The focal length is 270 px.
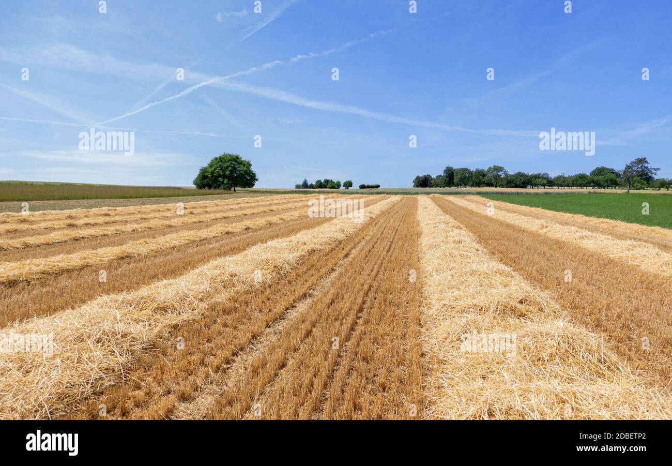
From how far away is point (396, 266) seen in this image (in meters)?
8.62

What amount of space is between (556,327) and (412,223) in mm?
14958

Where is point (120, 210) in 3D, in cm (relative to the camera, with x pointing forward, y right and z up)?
(2045, -1625, 172)

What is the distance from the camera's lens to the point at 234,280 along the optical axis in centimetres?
677

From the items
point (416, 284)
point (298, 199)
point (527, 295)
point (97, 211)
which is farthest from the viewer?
point (298, 199)

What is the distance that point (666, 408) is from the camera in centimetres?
301

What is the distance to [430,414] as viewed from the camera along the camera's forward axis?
9.78ft

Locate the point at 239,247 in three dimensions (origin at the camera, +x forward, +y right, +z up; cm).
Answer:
(1098, -391, -61)

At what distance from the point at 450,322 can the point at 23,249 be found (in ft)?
48.6

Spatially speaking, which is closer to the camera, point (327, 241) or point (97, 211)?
point (327, 241)

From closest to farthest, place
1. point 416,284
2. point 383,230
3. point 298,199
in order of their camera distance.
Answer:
point 416,284 < point 383,230 < point 298,199

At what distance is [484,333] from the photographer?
14.8 ft

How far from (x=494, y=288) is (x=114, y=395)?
6845 mm

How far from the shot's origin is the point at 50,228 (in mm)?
13711

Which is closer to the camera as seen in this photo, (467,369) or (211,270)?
(467,369)

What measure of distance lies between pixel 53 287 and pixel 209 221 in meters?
13.0

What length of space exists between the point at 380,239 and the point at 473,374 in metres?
9.71

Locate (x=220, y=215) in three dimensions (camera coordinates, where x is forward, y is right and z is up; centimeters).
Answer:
(2175, -927, 141)

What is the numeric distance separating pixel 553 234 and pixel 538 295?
11474 mm

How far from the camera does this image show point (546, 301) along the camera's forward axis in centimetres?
565

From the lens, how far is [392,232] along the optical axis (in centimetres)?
1508

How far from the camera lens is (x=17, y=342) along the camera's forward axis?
3867 mm

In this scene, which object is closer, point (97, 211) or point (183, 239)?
point (183, 239)
